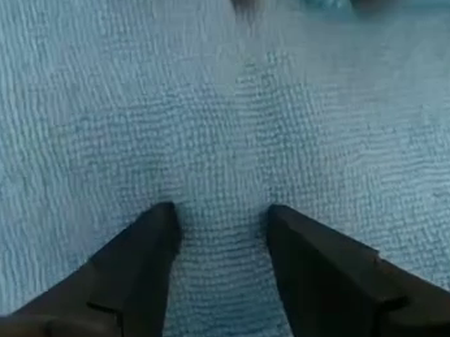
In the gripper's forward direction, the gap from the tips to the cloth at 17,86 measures 13 mm.
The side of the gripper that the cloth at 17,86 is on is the left.
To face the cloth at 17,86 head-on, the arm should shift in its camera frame up.
